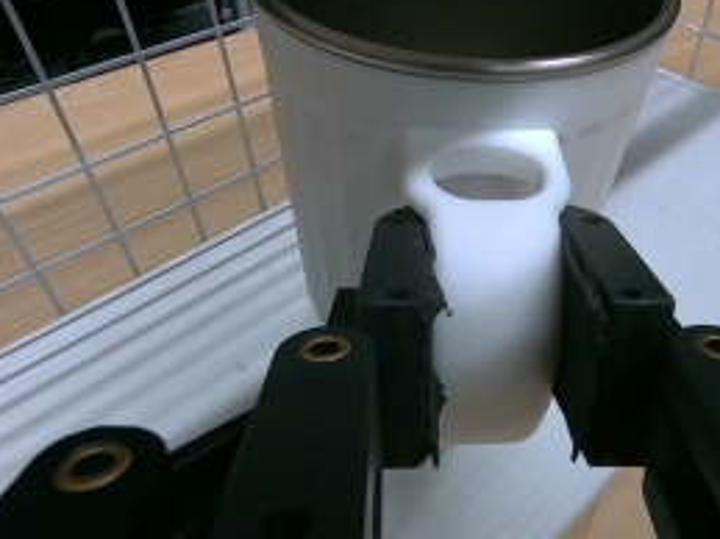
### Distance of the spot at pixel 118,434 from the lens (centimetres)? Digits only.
6.9

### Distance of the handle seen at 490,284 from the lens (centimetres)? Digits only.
9.0

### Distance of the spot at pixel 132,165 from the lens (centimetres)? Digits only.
29.2

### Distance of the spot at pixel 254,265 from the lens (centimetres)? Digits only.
21.2

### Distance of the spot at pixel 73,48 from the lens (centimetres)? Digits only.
169.8

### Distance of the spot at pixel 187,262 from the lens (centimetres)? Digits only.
21.6

